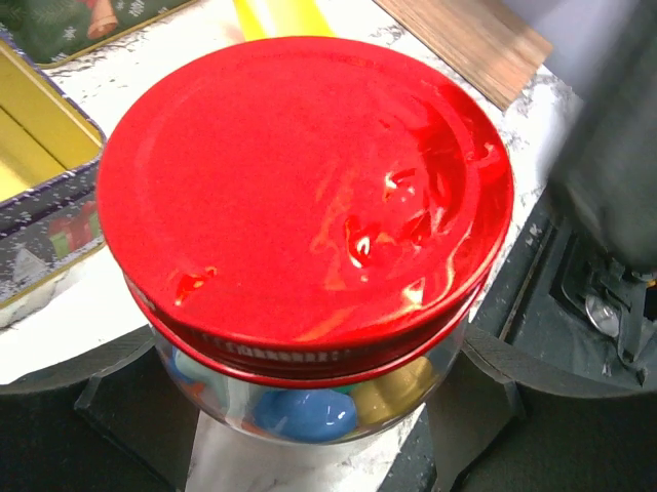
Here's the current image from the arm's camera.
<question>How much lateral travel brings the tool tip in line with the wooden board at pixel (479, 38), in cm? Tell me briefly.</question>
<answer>Something like 16.9 cm to the right.</answer>
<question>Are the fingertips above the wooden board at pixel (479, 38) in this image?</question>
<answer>No.</answer>
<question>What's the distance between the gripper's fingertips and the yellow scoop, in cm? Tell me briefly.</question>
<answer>roughly 17.4 cm</answer>
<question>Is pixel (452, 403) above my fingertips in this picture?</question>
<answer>No.</answer>
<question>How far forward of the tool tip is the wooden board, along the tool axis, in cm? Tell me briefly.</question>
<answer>37.7 cm along the approach axis.</answer>
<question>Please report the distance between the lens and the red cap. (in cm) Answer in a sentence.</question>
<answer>The camera is 5.8 cm from the red cap.</answer>
